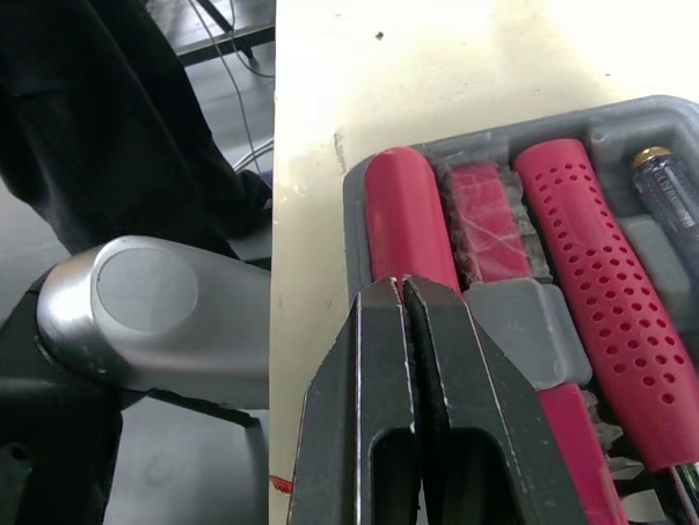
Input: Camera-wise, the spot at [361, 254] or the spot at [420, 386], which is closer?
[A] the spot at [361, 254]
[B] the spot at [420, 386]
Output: B
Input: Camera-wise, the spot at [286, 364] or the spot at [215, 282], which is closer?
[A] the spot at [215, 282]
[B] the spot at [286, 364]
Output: B
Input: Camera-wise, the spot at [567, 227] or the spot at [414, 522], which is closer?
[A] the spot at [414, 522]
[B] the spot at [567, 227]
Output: A
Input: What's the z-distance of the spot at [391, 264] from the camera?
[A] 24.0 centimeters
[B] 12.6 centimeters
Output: B
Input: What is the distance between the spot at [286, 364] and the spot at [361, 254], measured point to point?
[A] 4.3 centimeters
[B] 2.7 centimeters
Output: A
